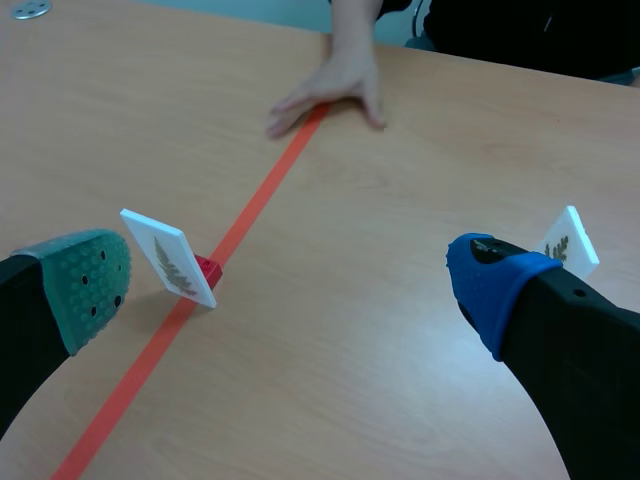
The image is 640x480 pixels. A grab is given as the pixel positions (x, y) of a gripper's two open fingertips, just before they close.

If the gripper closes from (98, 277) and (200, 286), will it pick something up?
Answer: No

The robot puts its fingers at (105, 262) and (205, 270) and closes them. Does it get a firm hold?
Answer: No

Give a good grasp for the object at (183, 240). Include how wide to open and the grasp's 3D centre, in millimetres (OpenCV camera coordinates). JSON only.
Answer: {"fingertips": [[147, 267], [177, 222]], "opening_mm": 47, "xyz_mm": [-138, 5, 328]}

